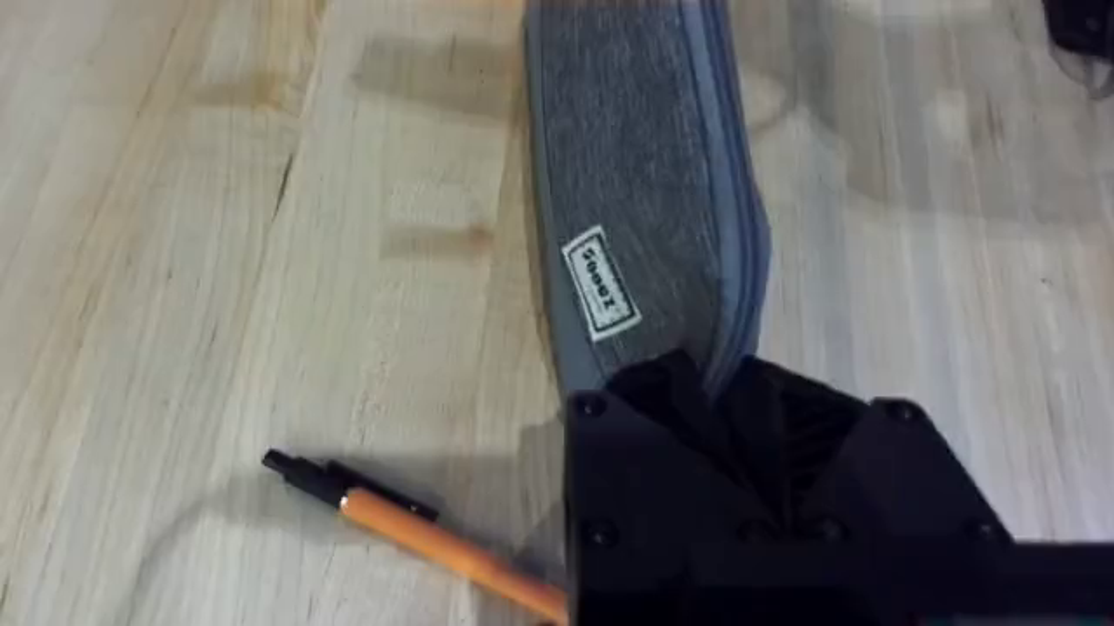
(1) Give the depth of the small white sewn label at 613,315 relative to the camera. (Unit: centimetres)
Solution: Seen from the camera, the small white sewn label at 613,315 lies at a depth of 22.3 cm.
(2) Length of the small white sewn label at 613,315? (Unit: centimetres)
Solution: In real life, the small white sewn label at 613,315 is about 3.8 cm long.
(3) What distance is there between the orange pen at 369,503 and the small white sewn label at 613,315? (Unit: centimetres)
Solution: The vector from the orange pen at 369,503 to the small white sewn label at 613,315 has a length of 10.8 cm.
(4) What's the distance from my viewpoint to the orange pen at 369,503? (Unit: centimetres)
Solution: In this image, the depth of the orange pen at 369,503 is roughly 22.1 cm.
